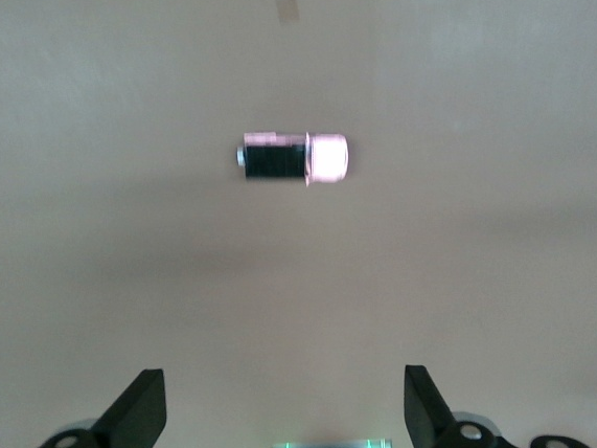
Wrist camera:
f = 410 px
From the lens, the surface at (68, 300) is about 59 centimeters away.
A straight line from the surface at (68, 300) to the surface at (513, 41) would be 68 centimeters long.
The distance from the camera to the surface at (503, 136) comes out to 50 centimeters.
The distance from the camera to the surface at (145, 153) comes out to 52 centimeters.
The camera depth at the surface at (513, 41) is 46 centimeters.
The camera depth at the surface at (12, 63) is 50 centimeters.
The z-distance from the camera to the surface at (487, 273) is 55 centimeters.
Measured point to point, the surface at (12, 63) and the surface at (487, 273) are 67 centimeters apart.
